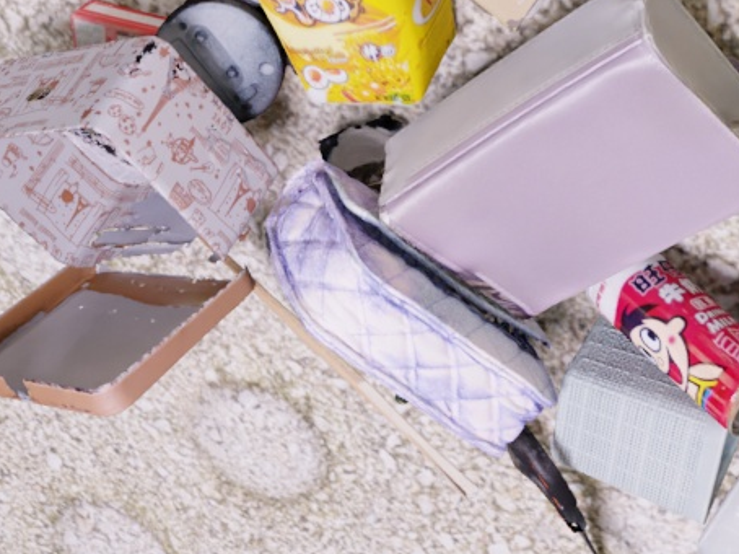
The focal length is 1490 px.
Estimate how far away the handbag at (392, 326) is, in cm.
92.2
